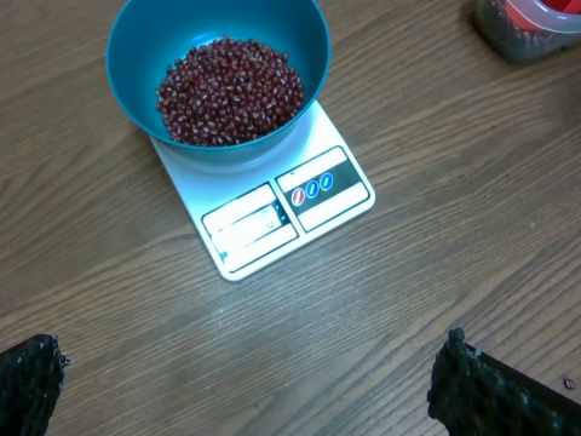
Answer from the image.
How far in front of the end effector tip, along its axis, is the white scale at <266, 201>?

Something like 24.5 centimetres.

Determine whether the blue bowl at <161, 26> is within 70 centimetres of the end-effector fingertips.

Yes

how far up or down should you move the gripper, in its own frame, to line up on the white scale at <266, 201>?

It's 6.6 centimetres down in the gripper's frame.

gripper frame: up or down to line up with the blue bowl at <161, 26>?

It's up in the gripper's frame.

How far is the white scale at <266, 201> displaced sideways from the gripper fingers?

Probably 1.2 centimetres to the right.

